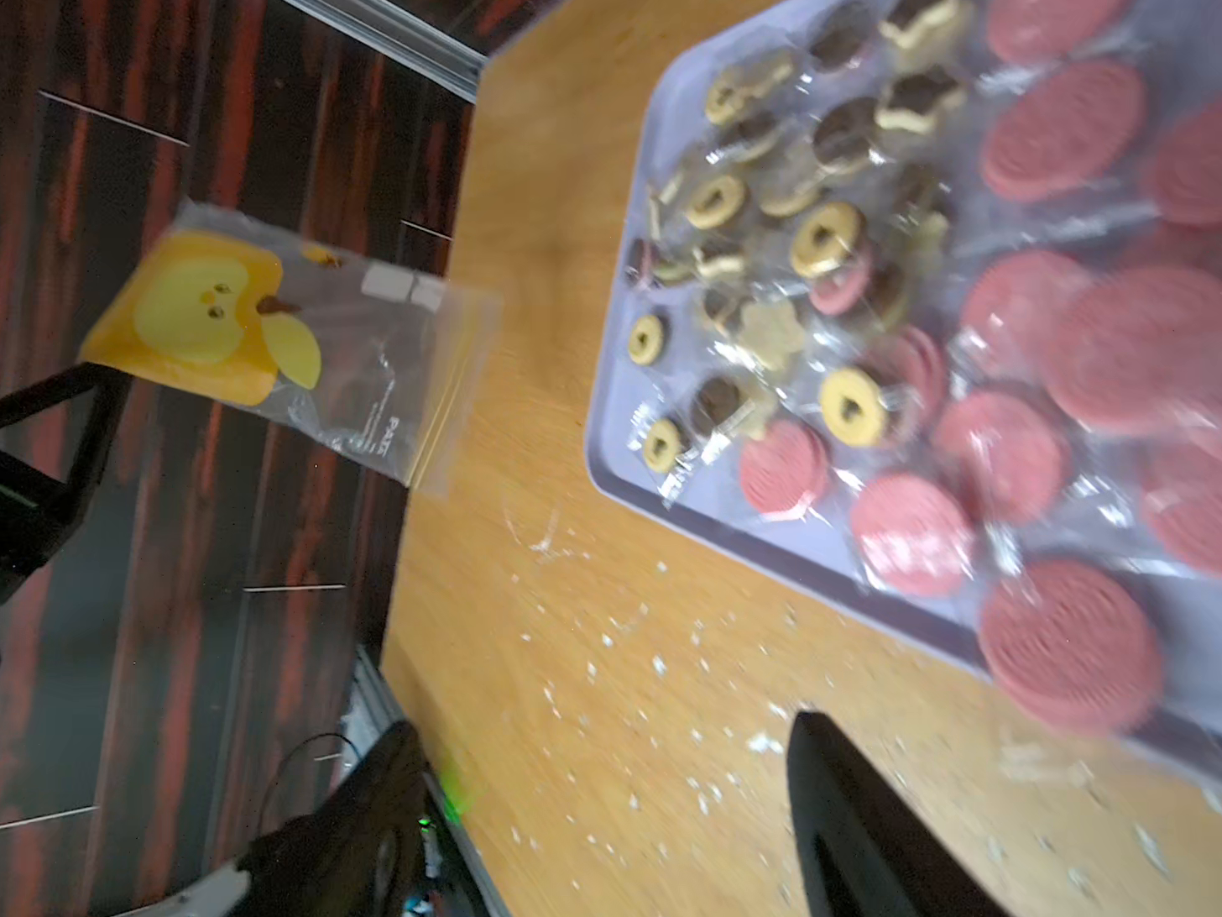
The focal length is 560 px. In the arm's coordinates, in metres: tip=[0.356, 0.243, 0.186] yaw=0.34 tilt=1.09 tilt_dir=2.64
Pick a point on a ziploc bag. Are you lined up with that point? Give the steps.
Ziploc bag: pixel (256, 318)
Spot straight below the gripper: (980, 669)
Error right in the image: about -0.249 m
Error up in the image: about 0.153 m
Image right, in the arm's axes = (cos(yaw), sin(yaw)) = (cos(0.34), sin(0.34)) = (0.943, 0.333)
Image up, in the arm's axes = (-sin(yaw), cos(yaw)) = (-0.333, 0.943)
Move = error right * image right + error up * image up = -0.249 * (0.943, 0.333) + 0.153 * (-0.333, 0.943) = (-0.286, 0.061) m
Goal = tip + move = (0.356, 0.243) + (-0.286, 0.061) = (0.070, 0.304) m
Length of the move = sqrt((-0.286)^2 + 0.061^2) = 0.292 m
Lined up (within 0.02 m)? 0.292 >= 0.02, so no
